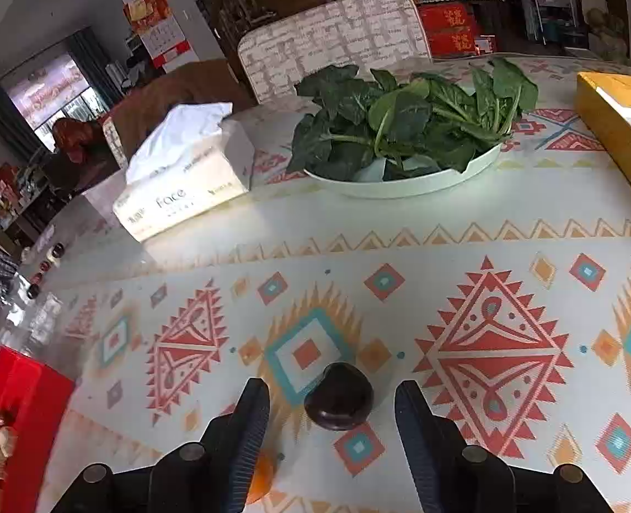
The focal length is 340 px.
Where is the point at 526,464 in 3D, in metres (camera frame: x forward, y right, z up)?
(0.092, 0.081, -0.077)

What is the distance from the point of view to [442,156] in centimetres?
18.5

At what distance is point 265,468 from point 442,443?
9.0 centimetres

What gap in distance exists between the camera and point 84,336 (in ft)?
0.90

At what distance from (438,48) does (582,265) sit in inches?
80.77

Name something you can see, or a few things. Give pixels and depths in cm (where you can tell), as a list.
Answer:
- dark date [340,397]: 12.3 cm
- tangerine [262,475]

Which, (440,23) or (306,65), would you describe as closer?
(306,65)

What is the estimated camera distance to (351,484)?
0.376 ft

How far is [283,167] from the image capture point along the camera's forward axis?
1.056 ft

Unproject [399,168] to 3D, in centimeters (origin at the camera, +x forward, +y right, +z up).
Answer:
(20.5, 5.2, 5.7)

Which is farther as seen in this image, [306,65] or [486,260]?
[306,65]

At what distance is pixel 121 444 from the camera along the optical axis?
16.9 cm

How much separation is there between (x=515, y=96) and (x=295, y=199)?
0.608ft

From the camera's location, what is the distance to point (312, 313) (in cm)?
18.5

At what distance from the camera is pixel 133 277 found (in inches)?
11.85

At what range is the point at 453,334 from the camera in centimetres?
14.5

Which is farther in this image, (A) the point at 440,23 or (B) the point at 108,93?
(B) the point at 108,93

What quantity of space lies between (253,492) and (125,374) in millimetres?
148
